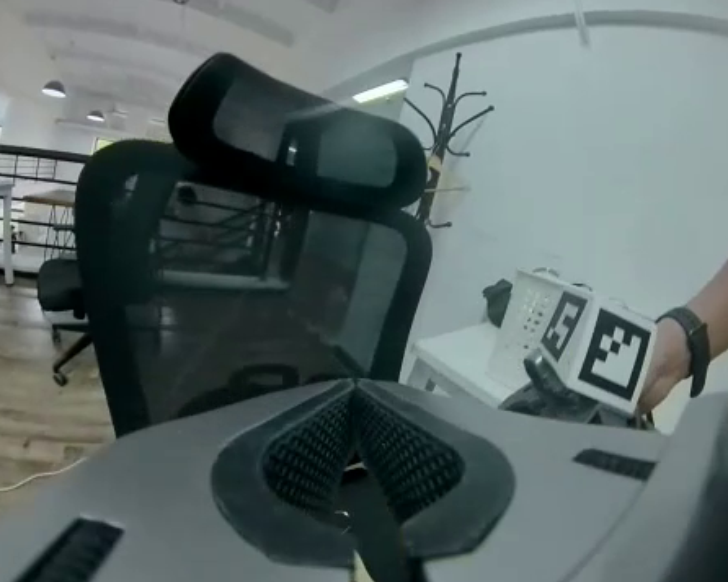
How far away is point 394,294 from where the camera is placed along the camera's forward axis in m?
0.450

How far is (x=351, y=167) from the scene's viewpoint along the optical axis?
31.8cm

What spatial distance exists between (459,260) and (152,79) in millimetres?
7224

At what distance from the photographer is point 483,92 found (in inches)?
35.32

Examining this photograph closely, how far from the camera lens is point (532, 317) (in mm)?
378

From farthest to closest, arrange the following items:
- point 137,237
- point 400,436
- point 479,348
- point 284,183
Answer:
point 479,348 → point 284,183 → point 137,237 → point 400,436

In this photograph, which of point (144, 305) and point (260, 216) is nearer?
point (144, 305)

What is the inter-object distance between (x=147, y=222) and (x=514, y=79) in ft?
4.683

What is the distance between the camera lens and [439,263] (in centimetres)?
116.4

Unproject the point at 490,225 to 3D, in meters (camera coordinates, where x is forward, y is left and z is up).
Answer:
(0.968, -0.542, 0.267)

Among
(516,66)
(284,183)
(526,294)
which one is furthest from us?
(516,66)

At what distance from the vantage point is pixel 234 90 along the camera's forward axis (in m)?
0.202

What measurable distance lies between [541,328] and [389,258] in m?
0.283

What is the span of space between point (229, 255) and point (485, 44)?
1.604 meters

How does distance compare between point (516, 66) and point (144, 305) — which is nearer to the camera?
point (144, 305)

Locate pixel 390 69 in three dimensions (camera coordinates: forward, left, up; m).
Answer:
(1.420, -0.217, 1.656)

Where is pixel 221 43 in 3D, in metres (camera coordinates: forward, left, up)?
(2.793, 2.653, 4.479)

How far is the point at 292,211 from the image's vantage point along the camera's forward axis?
0.312 metres

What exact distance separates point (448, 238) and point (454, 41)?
1199 mm

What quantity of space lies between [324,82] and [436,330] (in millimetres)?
2639

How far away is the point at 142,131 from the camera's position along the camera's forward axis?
4.473 m

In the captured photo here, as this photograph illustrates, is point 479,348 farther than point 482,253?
No

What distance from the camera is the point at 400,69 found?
54.82 inches
